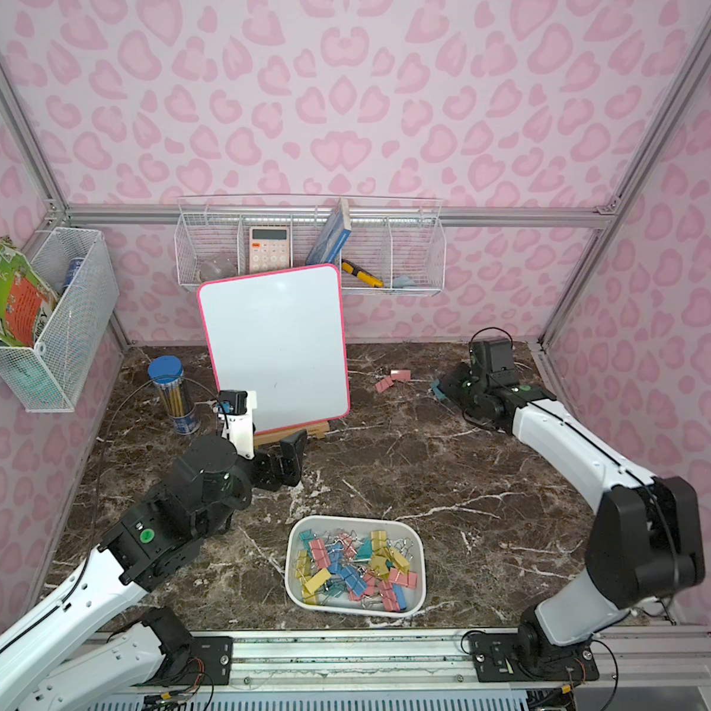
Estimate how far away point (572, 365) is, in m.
1.169
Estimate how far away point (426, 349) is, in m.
1.220
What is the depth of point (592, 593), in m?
0.533
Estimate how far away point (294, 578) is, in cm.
82.6
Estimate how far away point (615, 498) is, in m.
0.455
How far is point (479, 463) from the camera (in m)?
0.993
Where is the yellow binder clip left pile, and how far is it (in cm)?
(311, 580), 77.7 cm
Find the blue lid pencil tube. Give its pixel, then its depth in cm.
(166, 372), 90.6 cm
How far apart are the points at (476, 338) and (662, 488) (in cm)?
84.7
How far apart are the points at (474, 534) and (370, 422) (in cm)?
32.9
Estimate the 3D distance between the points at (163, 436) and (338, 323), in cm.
49.4
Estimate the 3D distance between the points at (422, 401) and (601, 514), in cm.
64.2
